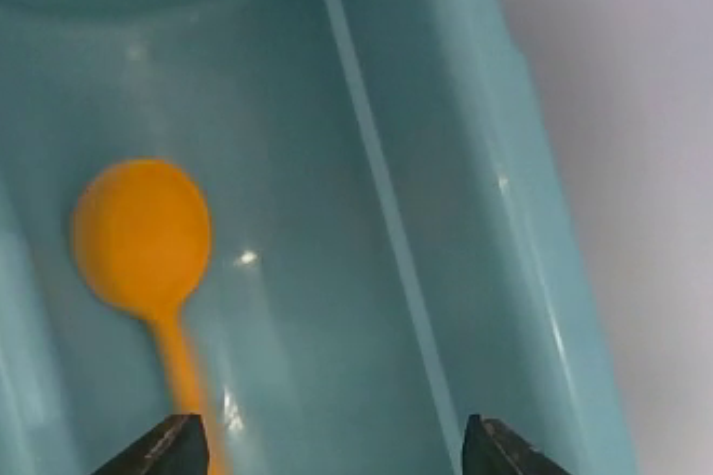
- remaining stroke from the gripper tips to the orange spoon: 8.9 centimeters
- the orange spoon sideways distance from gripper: Left: 5.1 centimeters
